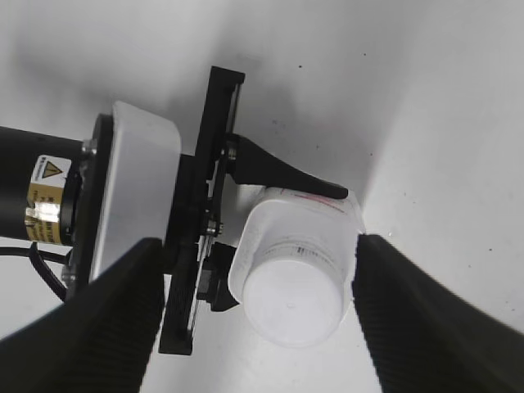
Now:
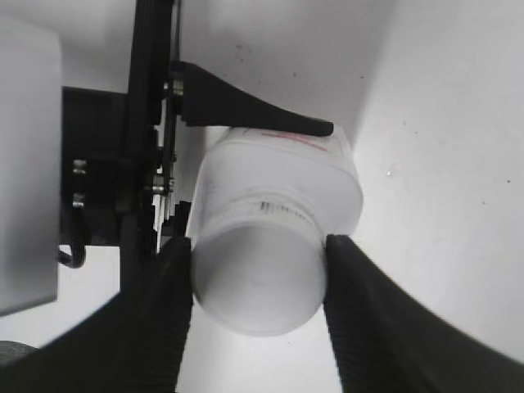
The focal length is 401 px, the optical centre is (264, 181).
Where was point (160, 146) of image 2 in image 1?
[210, 196]
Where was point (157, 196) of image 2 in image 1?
[202, 237]
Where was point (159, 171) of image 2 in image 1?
[212, 217]
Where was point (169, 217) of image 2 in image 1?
[209, 255]
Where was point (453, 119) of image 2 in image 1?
[445, 194]
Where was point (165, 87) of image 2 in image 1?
[222, 153]
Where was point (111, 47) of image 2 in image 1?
[171, 113]
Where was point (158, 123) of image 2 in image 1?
[210, 178]
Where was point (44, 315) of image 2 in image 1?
hidden
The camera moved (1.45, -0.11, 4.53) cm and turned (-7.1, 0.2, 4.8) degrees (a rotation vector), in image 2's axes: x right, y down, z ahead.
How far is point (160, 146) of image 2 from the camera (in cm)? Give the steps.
In image 1: (210, 196)
Lens distortion: small
Corrected for the turn = (210, 196) rotated by (7.1, -0.2, -4.8) degrees = (208, 151)
Shift in x = 208 - 160 = 48 px
Pixels from centre = 208 - 264 = -56 px
Depth = (focal length * move right - pixels from centre * move ahead) / shift = (401 * 1.45 - (-56) * 4.53) / 48 = (581.45 - (-253.68)) / 48 = 835.13 / 48 = 17.4 cm
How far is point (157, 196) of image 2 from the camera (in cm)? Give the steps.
In image 1: (202, 237)
Lens distortion: small
Corrected for the turn = (202, 237) rotated by (7.1, -0.2, -4.8) degrees = (204, 192)
Shift in x = 204 - 157 = 47 px
Pixels from centre = 204 - 264 = -60 px
Depth = (focal length * move right - pixels from centre * move ahead) / shift = (401 * 1.45 - (-60) * 4.53) / 47 = (581.45 - (-271.8)) / 47 = 853.25 / 47 = 18.2 cm
